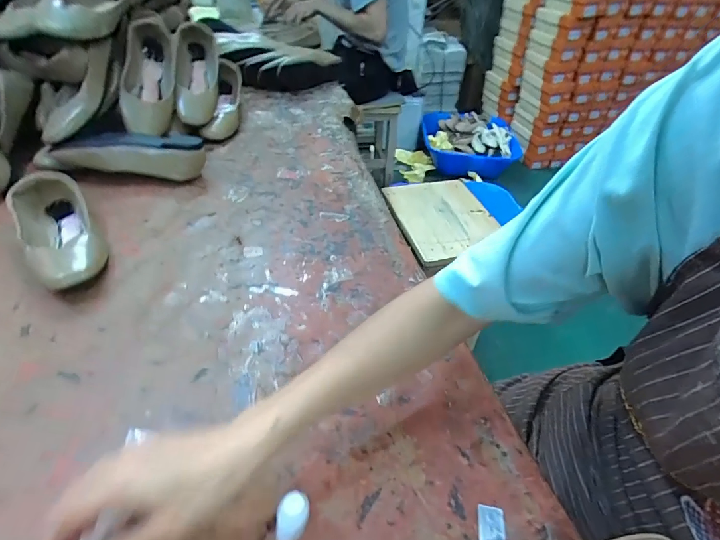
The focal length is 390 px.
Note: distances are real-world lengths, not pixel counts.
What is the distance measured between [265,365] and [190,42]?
0.831 meters

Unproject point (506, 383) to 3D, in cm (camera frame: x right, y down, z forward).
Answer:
(21.1, 16.4, 55.5)

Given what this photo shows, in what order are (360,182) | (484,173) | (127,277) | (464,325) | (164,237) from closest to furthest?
(464,325) < (127,277) < (164,237) < (360,182) < (484,173)

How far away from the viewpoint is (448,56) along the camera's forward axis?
7.366ft

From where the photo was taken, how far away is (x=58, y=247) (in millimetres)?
527

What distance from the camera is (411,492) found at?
0.336 meters

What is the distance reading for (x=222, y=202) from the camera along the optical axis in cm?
66.5

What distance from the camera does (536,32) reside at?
182.4 cm

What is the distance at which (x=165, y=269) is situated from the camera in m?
0.529

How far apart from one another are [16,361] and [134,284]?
14.2cm

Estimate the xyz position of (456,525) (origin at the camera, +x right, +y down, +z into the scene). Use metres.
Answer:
(0.080, 0.212, 0.320)

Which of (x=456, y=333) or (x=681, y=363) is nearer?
(x=681, y=363)

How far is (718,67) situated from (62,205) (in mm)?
755

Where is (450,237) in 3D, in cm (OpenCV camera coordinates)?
(21.7, -7.9, 92.5)

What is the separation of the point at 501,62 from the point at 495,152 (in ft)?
1.749

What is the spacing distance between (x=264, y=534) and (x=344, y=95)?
97.1 cm

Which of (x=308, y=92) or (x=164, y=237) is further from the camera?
(x=308, y=92)

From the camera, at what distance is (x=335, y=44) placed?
1567mm

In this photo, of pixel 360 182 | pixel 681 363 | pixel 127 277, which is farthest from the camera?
pixel 360 182

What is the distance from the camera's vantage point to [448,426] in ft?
1.252

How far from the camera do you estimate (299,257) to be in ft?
1.831

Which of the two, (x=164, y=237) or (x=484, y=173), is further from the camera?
(x=484, y=173)

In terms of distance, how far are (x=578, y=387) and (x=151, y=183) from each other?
0.720 meters
